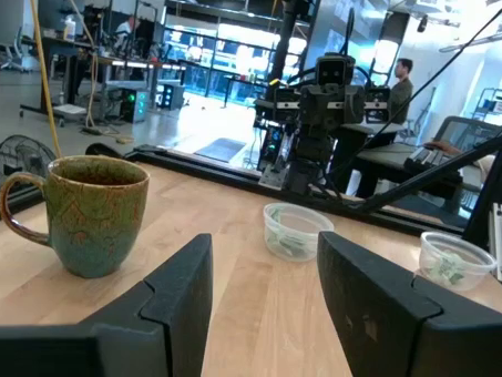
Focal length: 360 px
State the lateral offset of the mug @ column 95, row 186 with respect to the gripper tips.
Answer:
Left 13.9 cm
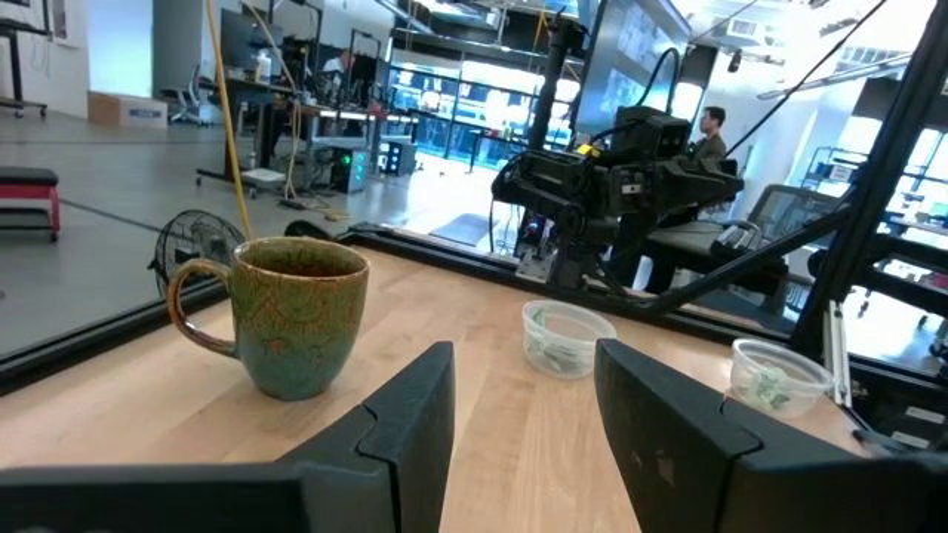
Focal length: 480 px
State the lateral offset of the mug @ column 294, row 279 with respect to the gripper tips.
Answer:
Left 14.2 cm
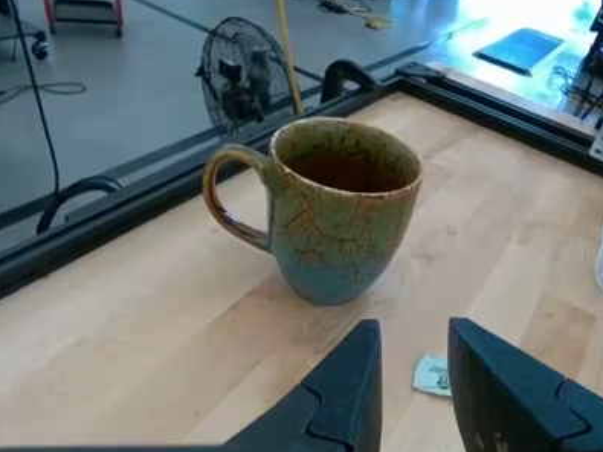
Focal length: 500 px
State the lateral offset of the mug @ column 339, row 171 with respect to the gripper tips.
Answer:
Left 3.2 cm
